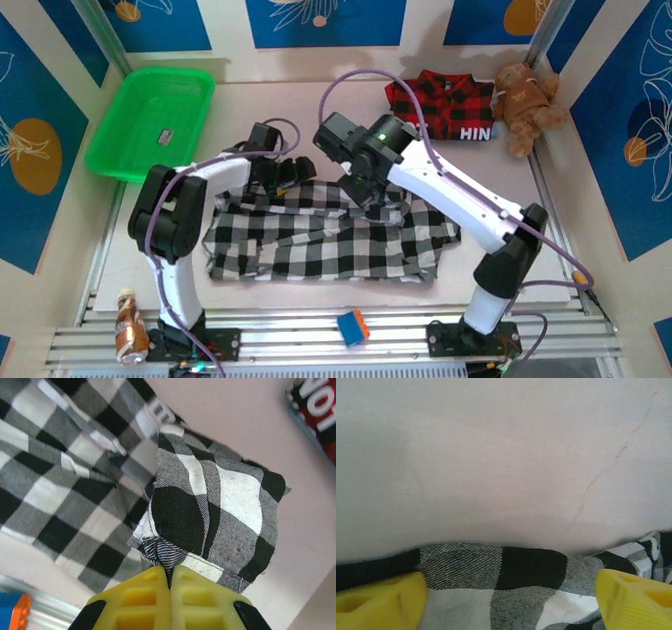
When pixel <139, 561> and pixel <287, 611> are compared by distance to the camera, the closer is pixel <139, 561>.
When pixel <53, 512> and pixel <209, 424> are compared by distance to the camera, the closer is pixel <53, 512>.
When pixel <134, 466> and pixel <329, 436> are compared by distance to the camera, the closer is pixel <134, 466>.
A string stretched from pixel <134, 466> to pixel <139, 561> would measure 0.144 m.
